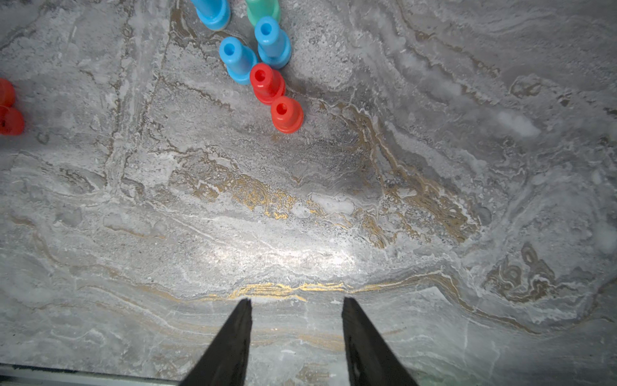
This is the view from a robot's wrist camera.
end effector approach offset of the red cap located at [266, 78] (cm): 10.8
the red cap located at [266, 78] offset left or right of the fingertips (cm): 2.5 left
EE-frame vertical error the red cap located at [266, 78] (cm): 8.4 up
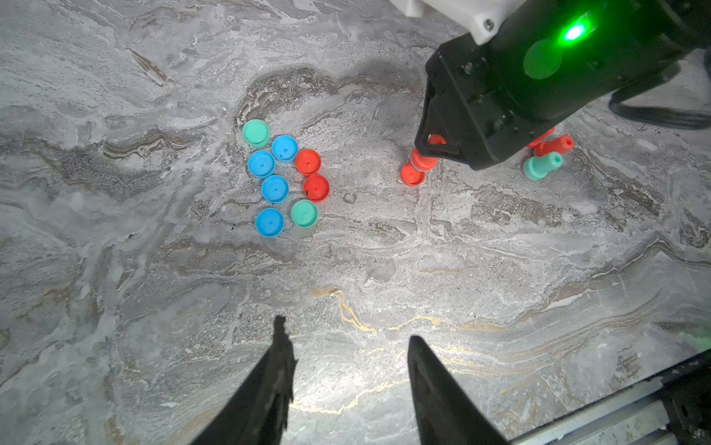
end effector approach offset of the green cap located at [255, 132] (cm): 19.9
the green cap located at [255, 132] offset left or right of the fingertips (cm): 9.7 left
EE-frame vertical error the green cap located at [255, 132] (cm): 3.9 up
